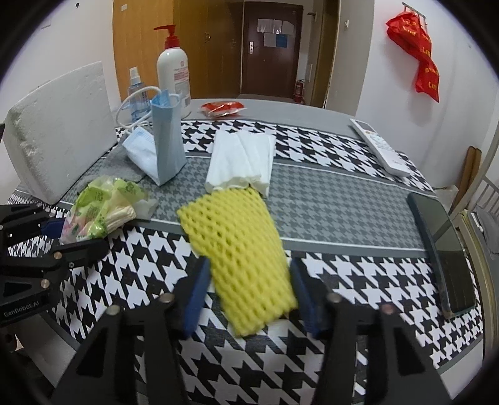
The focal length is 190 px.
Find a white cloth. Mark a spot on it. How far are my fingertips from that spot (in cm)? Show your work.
Where the fingertips would meet: at (251, 264), depth ~ 12.9 cm
White cloth: at (241, 155), depth ~ 18.9 cm
Forward = object depth - fingertip depth = 18.9 - 12.9 = 6.0 cm
Right of the fingertips ~ -0.9 cm
Down from the fingertips ~ -9.4 cm
Total distance = sqrt(forward**2 + right**2 + down**2) = sqrt(6.0**2 + (-0.9)**2 + (-9.4)**2) = 11.2 cm
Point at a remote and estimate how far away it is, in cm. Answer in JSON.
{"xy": [390, 159], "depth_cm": 22.1}
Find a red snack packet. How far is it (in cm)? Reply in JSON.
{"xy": [217, 108], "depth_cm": 29.8}
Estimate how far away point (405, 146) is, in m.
1.031
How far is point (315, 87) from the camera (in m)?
2.118
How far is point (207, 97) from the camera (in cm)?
175.7
